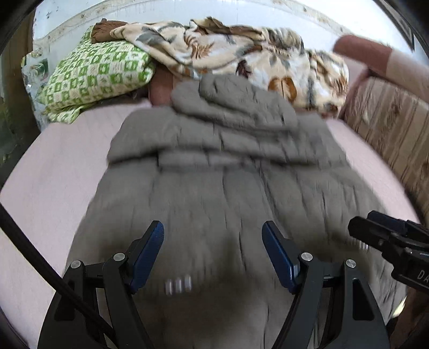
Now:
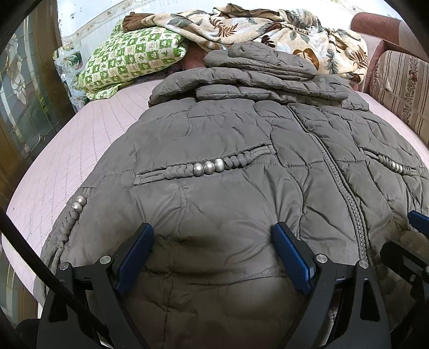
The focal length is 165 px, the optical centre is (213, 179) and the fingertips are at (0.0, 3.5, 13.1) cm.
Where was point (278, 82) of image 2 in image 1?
[253, 149]
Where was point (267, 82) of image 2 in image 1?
[240, 150]
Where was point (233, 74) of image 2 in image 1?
[202, 140]
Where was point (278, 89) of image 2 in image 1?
[253, 156]
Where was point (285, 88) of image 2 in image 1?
[261, 156]
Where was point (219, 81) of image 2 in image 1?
[185, 147]
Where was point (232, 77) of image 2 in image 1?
[200, 145]
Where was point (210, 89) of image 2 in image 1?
[175, 159]
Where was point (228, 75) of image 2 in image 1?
[196, 141]
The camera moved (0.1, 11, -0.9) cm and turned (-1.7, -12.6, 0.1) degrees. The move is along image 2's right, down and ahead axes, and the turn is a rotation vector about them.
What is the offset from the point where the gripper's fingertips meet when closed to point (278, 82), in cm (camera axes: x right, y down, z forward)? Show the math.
Match in image 1: (253, 149)
Lens distortion: too large to triangulate
Depth by eye ≈ 22.3 cm
Right of the camera ≈ 10.7 cm
Down from the camera ≈ -15.8 cm
From the fingertips = (right, down, depth) - fingertips = (10.7, -15.8, 22.3) - (0.0, 3.5, 13.1) = (10.7, -19.3, 9.2) cm
Between the fingers? no
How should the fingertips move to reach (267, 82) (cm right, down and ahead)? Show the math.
Match in image 1: (240, 150)
Lens distortion: too large to triangulate
Depth by eye ≈ 22.6 cm
Right of the camera ≈ 8.8 cm
Down from the camera ≈ -15.7 cm
From the fingertips = (right, down, depth) - fingertips = (8.8, -15.7, 22.6) - (0.0, 3.5, 13.1) = (8.8, -19.2, 9.5) cm
Between the fingers? no
